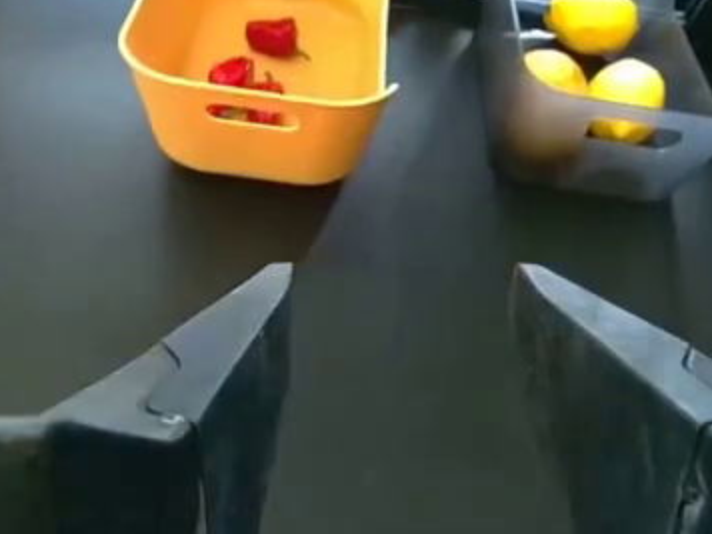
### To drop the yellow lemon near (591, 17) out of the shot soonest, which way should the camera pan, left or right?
left

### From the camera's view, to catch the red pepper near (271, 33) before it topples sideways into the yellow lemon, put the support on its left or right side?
right

